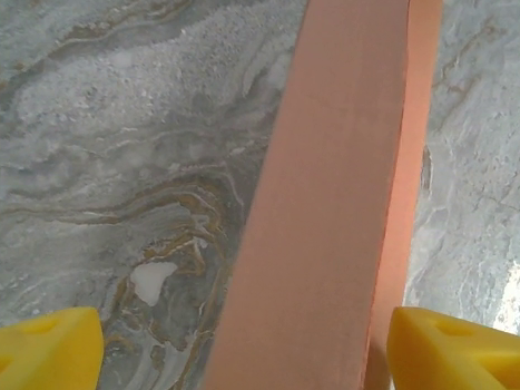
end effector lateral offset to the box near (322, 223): right 1.7cm
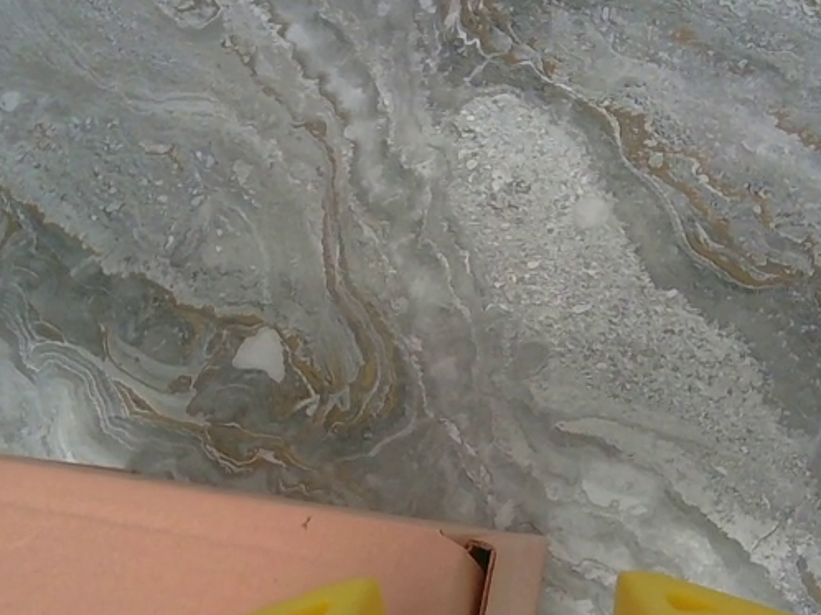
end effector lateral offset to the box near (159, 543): left 6.0cm
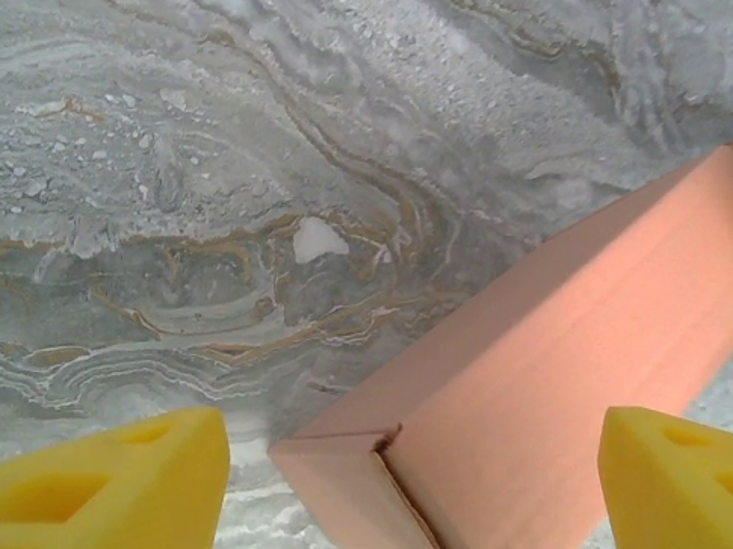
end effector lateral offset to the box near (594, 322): right 4.4cm
